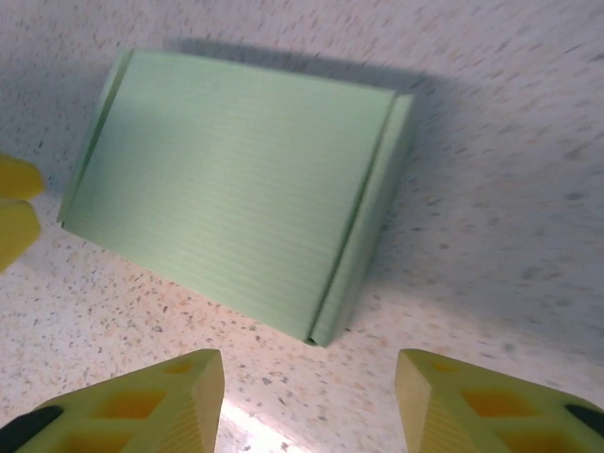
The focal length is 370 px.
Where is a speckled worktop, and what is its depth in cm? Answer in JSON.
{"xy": [510, 189], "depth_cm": 15.9}
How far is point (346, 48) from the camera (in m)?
0.194
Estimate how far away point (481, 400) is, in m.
0.071
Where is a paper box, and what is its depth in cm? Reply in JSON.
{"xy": [237, 180], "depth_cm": 15.7}
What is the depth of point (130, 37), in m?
0.250
